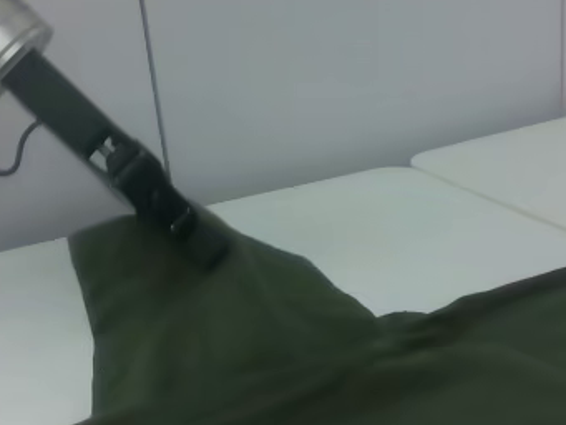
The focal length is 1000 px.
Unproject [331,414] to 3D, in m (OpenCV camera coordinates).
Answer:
(0.023, 0.097, 0.479)

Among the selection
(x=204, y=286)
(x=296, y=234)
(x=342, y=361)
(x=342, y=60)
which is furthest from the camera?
(x=342, y=60)

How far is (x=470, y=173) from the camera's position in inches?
33.38

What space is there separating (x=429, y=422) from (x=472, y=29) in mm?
534

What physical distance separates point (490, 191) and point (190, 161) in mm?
250

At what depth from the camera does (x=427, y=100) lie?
0.929m

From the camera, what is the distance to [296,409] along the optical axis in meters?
0.482

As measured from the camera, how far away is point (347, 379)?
50.3 cm

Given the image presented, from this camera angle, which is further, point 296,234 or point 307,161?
point 307,161

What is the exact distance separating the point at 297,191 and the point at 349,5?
0.541ft

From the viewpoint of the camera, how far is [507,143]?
919 millimetres

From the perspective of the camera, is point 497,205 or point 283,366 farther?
point 497,205

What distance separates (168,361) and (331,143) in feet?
1.316

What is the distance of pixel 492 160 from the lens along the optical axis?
2.865 feet

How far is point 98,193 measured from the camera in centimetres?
83.0

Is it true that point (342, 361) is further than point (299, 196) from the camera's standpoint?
No

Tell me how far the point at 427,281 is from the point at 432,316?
0.234 feet

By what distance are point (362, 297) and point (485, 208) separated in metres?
0.176

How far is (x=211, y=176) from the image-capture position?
86.5 centimetres

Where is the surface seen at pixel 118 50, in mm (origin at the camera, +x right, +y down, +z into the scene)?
(-131, -128, 805)

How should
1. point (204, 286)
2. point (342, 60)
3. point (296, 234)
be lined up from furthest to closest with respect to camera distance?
point (342, 60)
point (296, 234)
point (204, 286)

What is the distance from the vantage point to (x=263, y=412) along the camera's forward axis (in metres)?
0.479

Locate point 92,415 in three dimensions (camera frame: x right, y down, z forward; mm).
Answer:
(-98, 104, 508)
